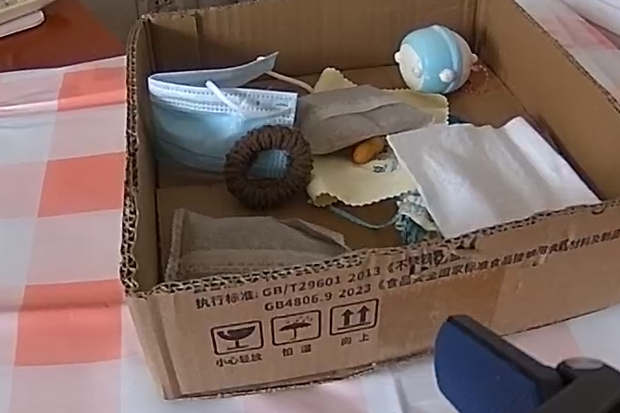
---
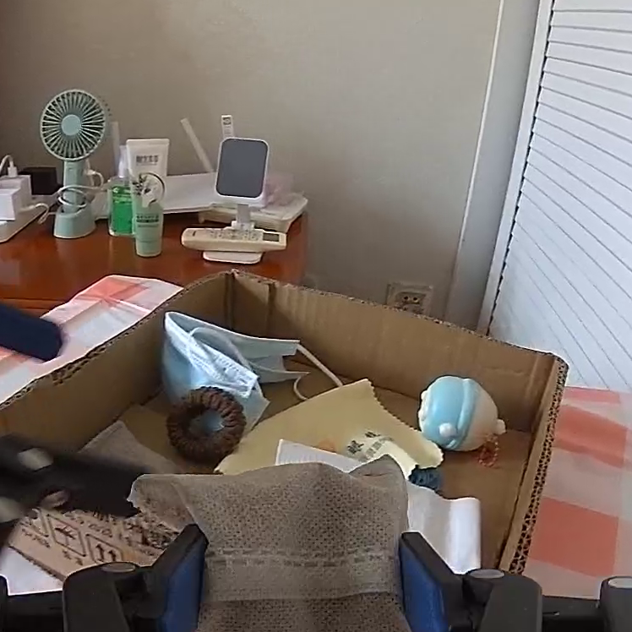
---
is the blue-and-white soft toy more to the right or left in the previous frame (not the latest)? Right
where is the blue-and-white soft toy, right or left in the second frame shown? Right
